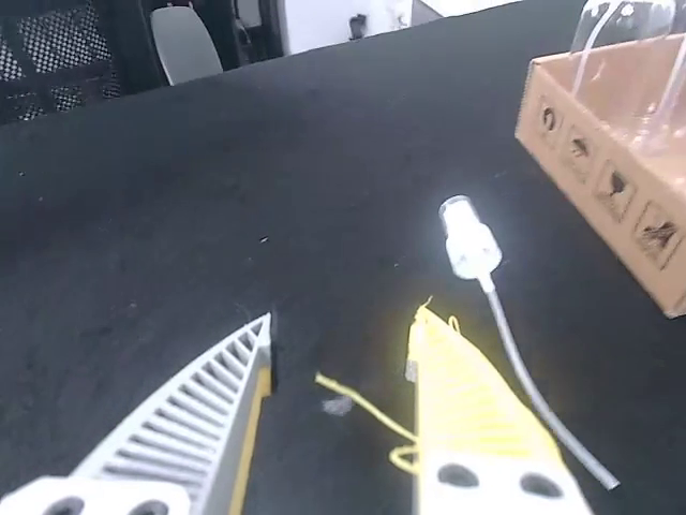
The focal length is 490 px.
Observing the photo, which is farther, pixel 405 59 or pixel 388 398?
pixel 405 59

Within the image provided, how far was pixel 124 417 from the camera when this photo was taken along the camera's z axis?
0.20 metres

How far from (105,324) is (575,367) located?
21.0cm

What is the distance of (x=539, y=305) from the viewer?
223 millimetres

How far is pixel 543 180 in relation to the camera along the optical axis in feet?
0.91

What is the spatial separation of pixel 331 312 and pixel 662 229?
0.14m

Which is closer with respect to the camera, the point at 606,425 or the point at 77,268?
the point at 606,425

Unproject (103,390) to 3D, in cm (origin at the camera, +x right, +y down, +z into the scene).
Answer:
(-9.8, 6.0, 21.0)

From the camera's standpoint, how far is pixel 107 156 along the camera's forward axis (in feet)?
1.08

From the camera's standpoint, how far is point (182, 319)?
230 mm

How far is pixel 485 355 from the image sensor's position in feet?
0.68

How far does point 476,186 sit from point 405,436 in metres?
0.15

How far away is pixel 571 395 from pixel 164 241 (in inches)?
8.17

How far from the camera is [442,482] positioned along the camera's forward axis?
0.08m

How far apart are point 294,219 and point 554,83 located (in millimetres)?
152

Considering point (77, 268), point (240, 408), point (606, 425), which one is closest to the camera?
point (240, 408)

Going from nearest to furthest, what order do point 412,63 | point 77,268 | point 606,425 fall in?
point 606,425 → point 77,268 → point 412,63

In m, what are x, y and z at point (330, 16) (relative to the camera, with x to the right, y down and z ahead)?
(-0.007, -0.710, 1.483)

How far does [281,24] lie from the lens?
1.47 metres

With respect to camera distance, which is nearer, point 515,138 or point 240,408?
point 240,408

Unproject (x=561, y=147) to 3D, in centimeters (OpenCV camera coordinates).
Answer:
(12.1, -5.5, 25.9)

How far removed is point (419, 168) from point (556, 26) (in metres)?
0.22

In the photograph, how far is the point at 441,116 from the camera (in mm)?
328
